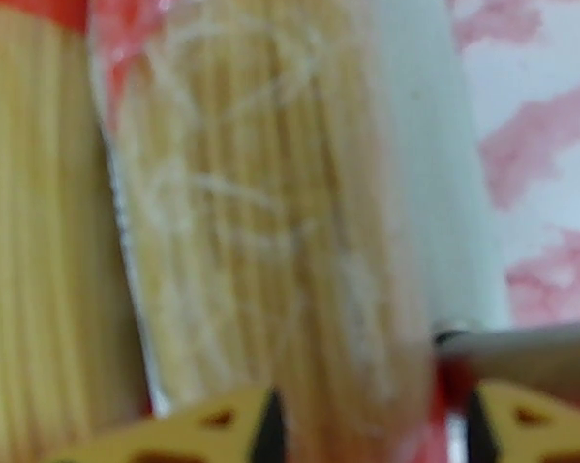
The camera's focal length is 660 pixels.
* **depth reading for the spot at pixel <10, 325> (inches):** 5.0
* **the spot at pixel <502, 19> or the spot at pixel <327, 22> in front:** spot at pixel <327, 22>
* **measured depth of the spot at pixel <152, 320> (inches):** 5.1
* **estimated depth of the spot at pixel <106, 357> (inches):** 5.2
* **estimated 3D distance, the spot at pixel <106, 357> to the spot at pixel <502, 19> (inches):** 8.8
* **the spot at pixel <246, 302> observed depth (inches):** 5.0
